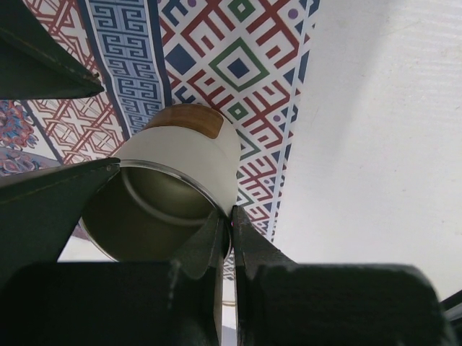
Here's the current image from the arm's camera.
how much left or right till im lined up with the cup at [189, 153]
Answer in cm. Roughly is fine. left 2 centimetres
Along the tool's pointing axis, how far past the tip is the cup at [189, 153]? Answer in cm. Roughly is fine. 1 centimetre
